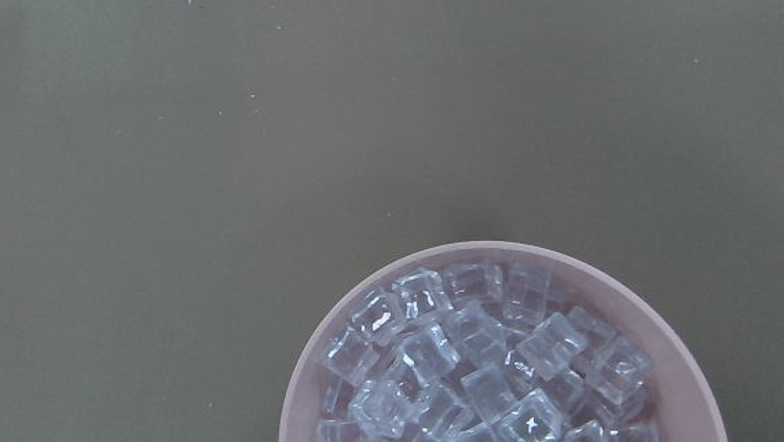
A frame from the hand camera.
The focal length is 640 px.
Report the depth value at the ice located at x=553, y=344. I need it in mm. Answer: 320 millimetres.
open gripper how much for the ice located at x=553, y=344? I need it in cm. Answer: 3 centimetres.
